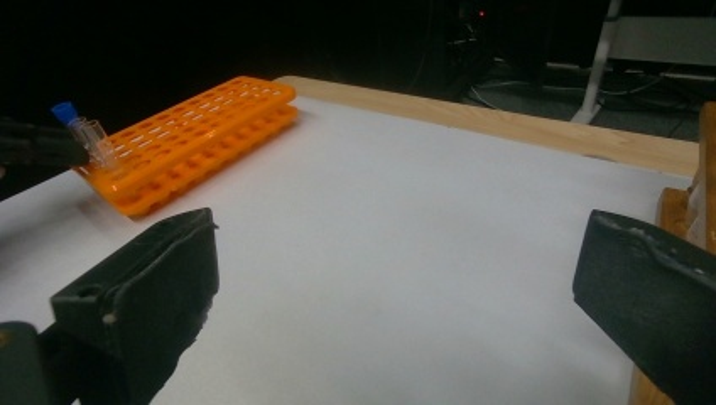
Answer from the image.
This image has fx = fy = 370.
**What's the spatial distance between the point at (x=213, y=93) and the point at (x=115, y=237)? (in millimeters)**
~228mm

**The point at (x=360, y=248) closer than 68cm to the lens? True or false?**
True.

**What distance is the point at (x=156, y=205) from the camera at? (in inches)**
Close to 15.1in.

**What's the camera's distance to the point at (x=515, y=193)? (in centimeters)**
Estimated at 32.0cm.

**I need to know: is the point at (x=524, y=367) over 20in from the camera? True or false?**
False.

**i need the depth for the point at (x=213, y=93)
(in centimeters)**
The depth is 48.7cm.

